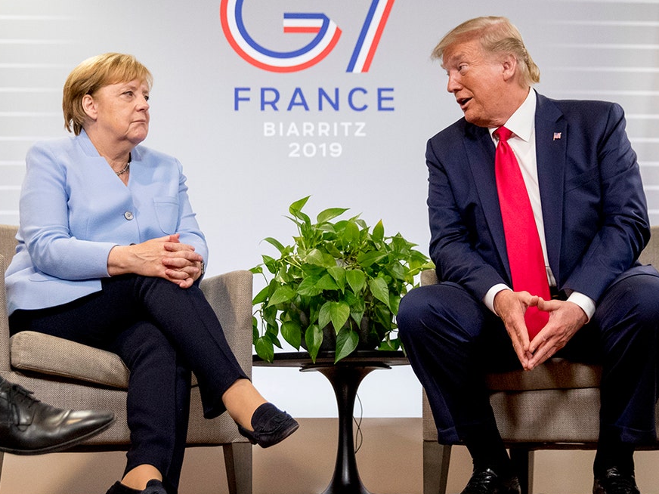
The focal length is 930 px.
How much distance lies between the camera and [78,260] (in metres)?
2.23

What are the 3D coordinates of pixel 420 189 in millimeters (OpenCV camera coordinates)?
(379, -241, 3865)

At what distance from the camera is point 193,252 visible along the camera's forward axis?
7.42ft

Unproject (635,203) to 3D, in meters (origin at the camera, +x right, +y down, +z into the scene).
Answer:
(0.74, -0.10, 2.24)

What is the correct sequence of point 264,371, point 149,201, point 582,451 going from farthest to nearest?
point 264,371
point 582,451
point 149,201

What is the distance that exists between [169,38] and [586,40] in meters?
1.77

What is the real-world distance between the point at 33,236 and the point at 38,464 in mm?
956

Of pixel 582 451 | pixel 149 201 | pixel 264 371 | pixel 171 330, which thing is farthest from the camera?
pixel 264 371

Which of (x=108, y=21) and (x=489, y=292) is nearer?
(x=489, y=292)

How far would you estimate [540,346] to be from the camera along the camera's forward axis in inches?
78.6

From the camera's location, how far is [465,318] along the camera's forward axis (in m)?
2.10

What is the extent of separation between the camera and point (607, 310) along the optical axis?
2032 millimetres

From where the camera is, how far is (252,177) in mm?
3834

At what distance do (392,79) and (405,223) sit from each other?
615mm

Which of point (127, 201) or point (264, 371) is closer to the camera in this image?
point (127, 201)

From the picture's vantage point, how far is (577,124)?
2362 mm

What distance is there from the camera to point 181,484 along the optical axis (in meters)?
2.96

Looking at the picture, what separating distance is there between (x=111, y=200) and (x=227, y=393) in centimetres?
67

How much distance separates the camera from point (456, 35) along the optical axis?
2.46 meters

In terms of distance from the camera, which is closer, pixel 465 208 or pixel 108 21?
pixel 465 208

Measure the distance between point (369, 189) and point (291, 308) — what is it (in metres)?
1.33

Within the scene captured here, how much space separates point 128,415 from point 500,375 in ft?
2.82

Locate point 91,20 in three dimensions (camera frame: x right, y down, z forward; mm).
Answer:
(-1004, -956, 3897)
